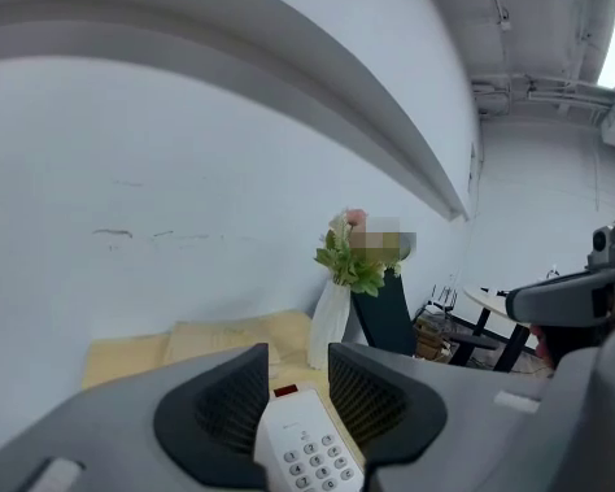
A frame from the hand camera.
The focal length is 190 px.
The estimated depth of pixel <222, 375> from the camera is 2.4 inches.
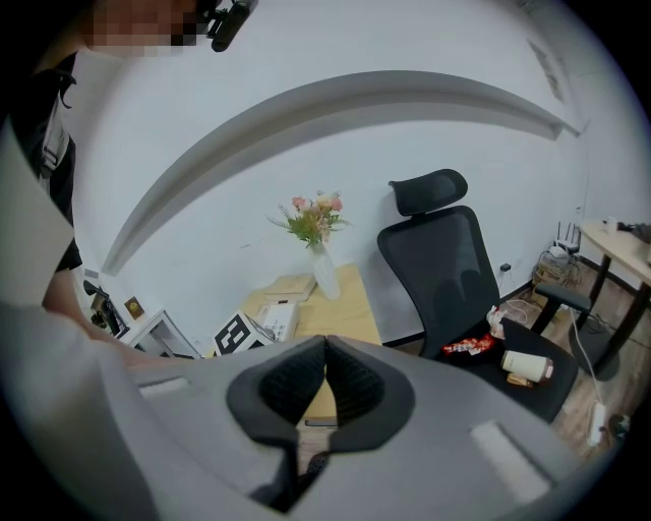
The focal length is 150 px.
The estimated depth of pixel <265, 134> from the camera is 21.6 inches.
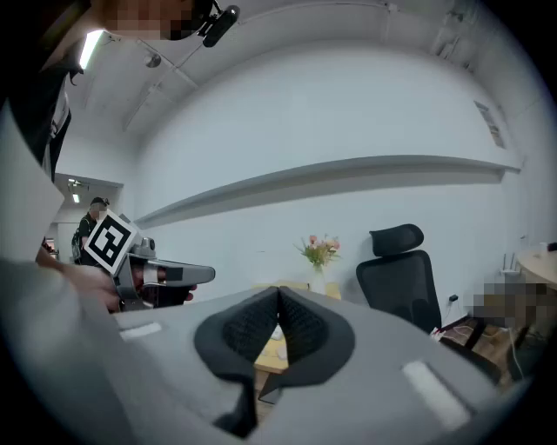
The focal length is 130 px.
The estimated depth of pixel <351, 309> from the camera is 2.6 inches.
